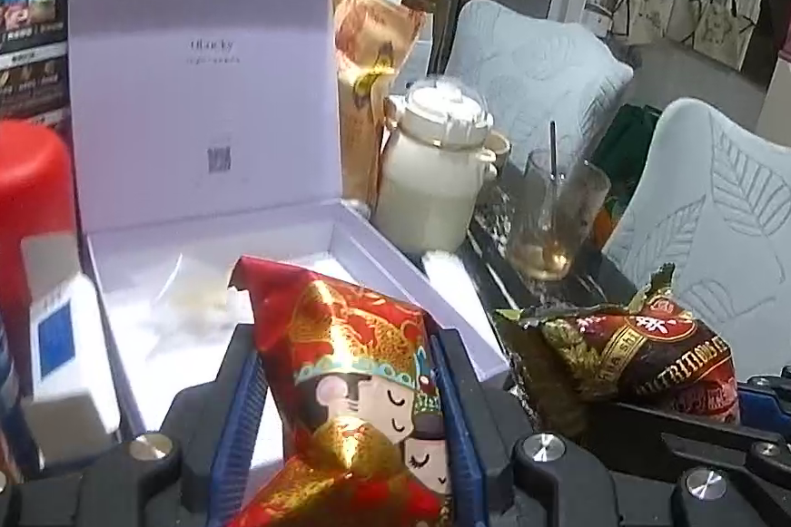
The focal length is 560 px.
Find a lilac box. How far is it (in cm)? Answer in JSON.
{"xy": [204, 89], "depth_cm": 41.4}
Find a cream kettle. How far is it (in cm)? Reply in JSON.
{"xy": [441, 151], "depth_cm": 47.2}
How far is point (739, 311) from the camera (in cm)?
46.3
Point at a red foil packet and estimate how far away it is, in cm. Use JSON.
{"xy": [355, 506], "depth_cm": 7.4}
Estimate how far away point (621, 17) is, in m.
1.896
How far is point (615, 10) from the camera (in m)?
1.906
